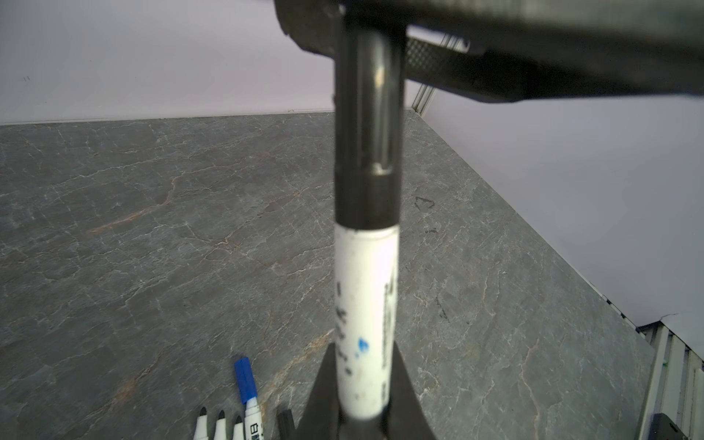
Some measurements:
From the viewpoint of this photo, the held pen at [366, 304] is 2.0 inches away.
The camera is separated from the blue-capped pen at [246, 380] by 8.9 inches.
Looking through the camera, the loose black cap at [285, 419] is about 8.7 inches away.
